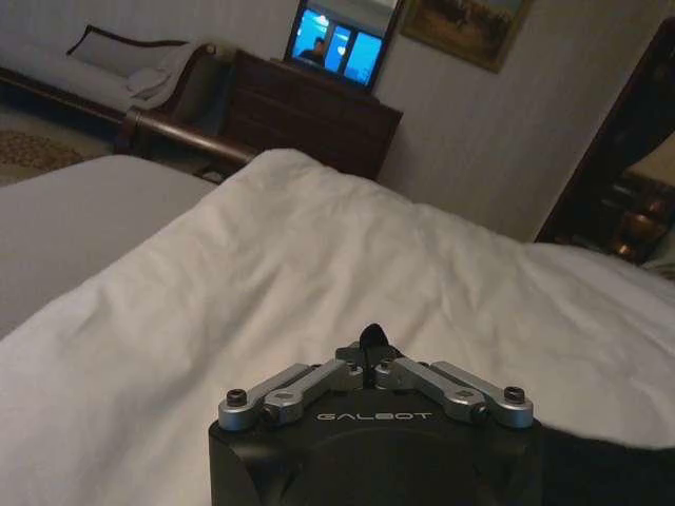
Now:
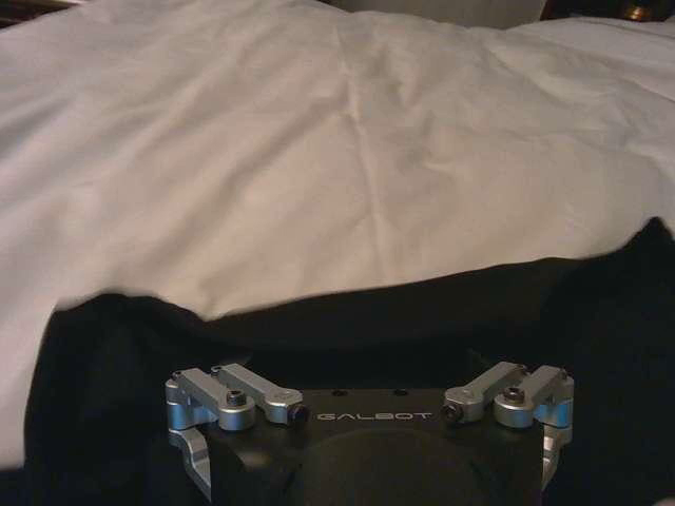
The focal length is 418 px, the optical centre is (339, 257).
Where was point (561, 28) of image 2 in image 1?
[572, 258]
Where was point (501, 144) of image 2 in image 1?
[546, 361]
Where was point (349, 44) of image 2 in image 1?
[427, 244]
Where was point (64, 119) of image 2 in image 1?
[280, 282]
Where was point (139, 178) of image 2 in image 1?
[337, 341]
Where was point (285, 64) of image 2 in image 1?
[392, 257]
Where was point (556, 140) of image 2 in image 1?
[581, 366]
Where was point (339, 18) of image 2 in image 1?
[411, 213]
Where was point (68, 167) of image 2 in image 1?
[293, 322]
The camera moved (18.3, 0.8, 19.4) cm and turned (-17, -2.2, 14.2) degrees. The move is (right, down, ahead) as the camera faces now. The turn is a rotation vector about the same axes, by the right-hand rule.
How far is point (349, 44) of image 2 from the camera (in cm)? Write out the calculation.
Match in image 1: (427, 244)
Lens distortion: small
Corrected for the turn = (427, 244) rotated by (17, 2.2, -14.2) degrees = (428, 90)
Disparity in x = 428 - 349 = 79 px
Pixels from centre = 428 - 339 = 89 px
Depth = (focal length · move right - pixels from centre · move ahead) / disparity = (418 · 18.3 - 89 · 19.4) / 79 = (7649.4 - 1726.6) / 79 = 5922.8 / 79 = 75.0 cm
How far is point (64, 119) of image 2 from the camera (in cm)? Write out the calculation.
Match in image 1: (280, 282)
Lens distortion: small
Corrected for the turn = (280, 282) rotated by (17, 2.2, -14.2) degrees = (288, 170)
Disparity in x = 288 - 64 = 224 px
Pixels from centre = 288 - 339 = -51 px
Depth = (focal length · move right - pixels from centre · move ahead) / disparity = (418 · 18.3 - (-51) · 19.4) / 224 = (7649.4 - (-989.4)) / 224 = 8638.8 / 224 = 38.6 cm
